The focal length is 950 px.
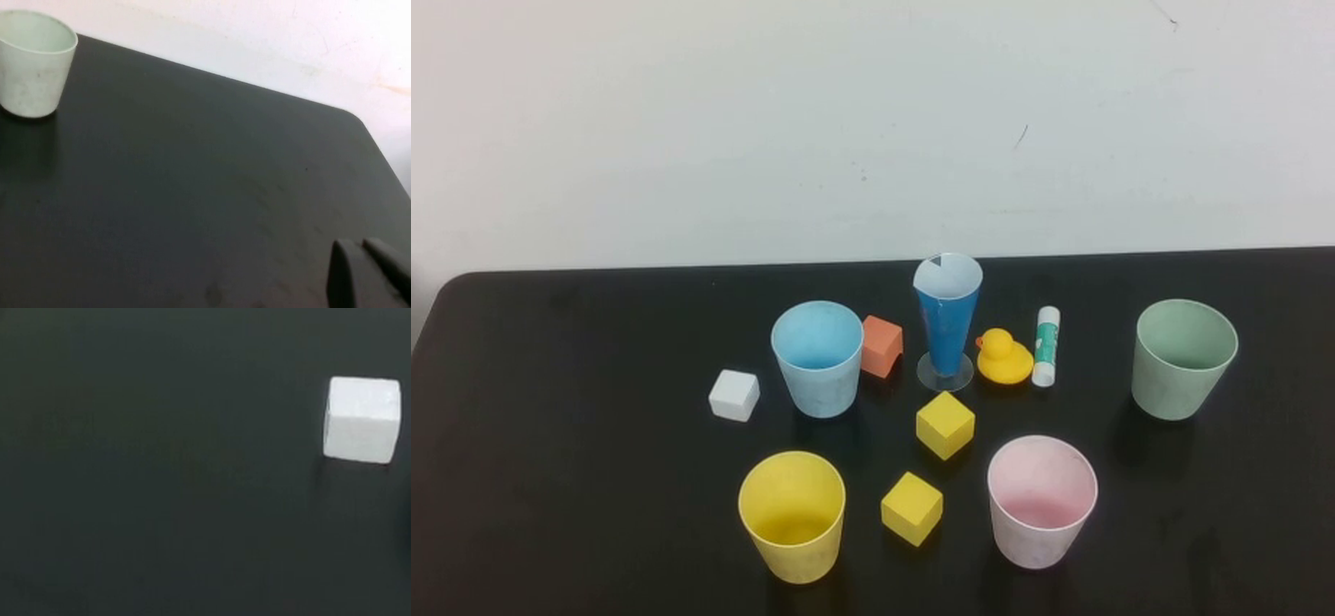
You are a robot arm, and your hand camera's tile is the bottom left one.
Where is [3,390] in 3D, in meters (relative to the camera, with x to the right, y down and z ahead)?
(-0.115, -0.042, 0.538)

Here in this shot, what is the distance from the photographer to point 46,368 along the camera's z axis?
1.827 ft

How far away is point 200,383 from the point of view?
1.806 ft

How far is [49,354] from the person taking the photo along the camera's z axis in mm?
569

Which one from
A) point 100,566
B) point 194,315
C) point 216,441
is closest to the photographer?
point 100,566

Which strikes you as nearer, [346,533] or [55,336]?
[346,533]

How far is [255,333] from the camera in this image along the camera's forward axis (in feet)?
1.953

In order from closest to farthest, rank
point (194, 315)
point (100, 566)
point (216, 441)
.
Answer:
point (100, 566)
point (216, 441)
point (194, 315)

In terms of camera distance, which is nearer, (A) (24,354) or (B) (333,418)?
(B) (333,418)

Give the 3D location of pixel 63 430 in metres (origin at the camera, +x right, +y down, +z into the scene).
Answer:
(-0.077, -0.017, 0.511)

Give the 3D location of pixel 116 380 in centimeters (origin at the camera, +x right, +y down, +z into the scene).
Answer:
(-5.1, -4.7, 55.0)

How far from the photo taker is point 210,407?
53.3 cm

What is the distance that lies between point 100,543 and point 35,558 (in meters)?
0.032

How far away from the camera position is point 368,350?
22.97 inches

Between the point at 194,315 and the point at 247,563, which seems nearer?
the point at 247,563

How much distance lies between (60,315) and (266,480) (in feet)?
0.660

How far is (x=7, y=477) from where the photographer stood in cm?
47.7

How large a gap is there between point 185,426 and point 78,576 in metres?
0.126

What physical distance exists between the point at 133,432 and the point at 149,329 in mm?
107

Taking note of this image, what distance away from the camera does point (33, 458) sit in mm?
490

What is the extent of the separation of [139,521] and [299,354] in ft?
0.579

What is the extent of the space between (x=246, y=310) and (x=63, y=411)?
157mm

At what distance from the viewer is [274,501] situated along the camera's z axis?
0.474 metres
